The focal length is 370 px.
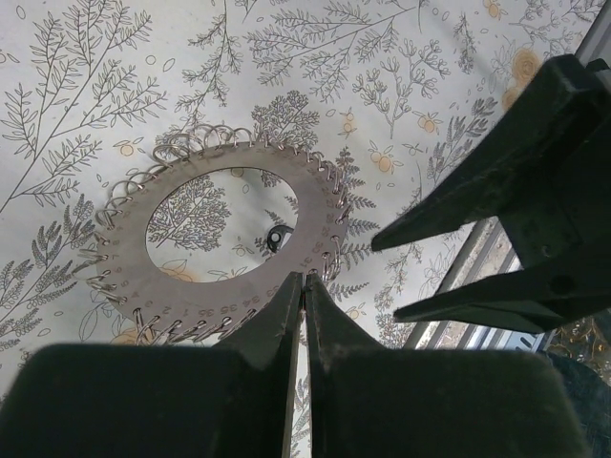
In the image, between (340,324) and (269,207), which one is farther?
(269,207)

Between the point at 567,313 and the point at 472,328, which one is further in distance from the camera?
the point at 472,328

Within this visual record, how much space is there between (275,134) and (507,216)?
0.538 feet

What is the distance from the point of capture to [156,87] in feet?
0.800

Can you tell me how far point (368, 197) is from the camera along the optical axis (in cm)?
30.1

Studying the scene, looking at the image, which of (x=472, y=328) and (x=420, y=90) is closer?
(x=420, y=90)

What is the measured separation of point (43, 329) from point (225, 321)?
0.140 meters

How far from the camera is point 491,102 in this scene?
34.8cm

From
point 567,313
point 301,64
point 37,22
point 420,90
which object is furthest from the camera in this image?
point 420,90

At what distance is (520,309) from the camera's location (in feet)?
0.564

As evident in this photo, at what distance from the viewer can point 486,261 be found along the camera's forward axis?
348 mm

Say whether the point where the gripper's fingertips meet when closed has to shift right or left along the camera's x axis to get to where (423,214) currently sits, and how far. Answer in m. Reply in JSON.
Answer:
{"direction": "right", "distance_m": 0.063}

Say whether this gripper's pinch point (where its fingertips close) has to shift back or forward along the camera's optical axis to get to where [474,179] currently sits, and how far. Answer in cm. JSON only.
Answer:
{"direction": "forward", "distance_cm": 2.4}

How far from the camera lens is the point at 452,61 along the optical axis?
1.085ft

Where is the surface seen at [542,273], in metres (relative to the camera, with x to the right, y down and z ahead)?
(0.096, 0.016, 0.150)

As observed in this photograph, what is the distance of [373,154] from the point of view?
0.303m

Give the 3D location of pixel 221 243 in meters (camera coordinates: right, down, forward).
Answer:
(-0.061, 0.007, 0.260)

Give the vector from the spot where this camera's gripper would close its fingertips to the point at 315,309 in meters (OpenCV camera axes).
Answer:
(0.006, 0.002, -0.047)

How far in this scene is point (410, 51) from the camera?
31.5 cm

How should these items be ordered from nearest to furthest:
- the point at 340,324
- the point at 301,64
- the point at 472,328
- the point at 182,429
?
the point at 182,429 < the point at 340,324 < the point at 301,64 < the point at 472,328

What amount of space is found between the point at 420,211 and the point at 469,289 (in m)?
0.046

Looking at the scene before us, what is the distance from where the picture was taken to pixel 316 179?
0.218 m

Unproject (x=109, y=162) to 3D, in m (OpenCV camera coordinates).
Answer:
(-0.126, -0.046, 0.234)

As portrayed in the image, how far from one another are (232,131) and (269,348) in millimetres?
215

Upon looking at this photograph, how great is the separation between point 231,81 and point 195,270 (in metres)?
0.135

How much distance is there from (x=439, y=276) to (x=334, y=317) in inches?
10.10

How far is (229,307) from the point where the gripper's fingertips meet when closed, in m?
0.039
